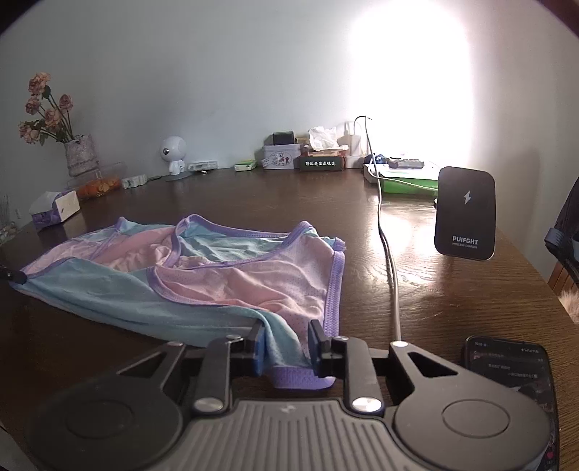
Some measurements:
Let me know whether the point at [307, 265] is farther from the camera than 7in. yes
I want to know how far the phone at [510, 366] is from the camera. 4.6in
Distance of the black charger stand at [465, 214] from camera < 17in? yes
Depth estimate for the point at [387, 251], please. 11.0in
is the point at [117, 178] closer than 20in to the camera no
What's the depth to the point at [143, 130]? 30.2in
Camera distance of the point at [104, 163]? 33.8in
